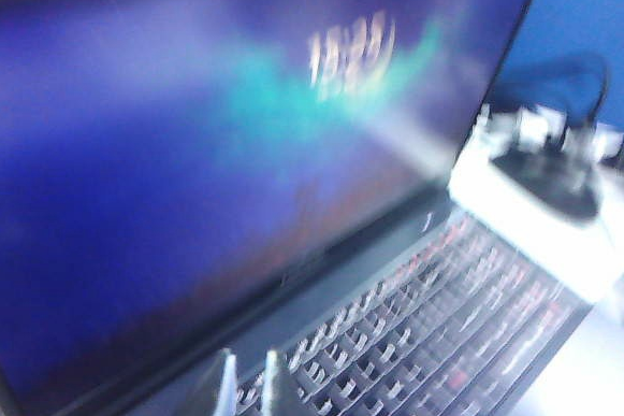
How long is a straight line from the fingertips to the black keyboard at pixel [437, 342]?
Answer:
260mm.
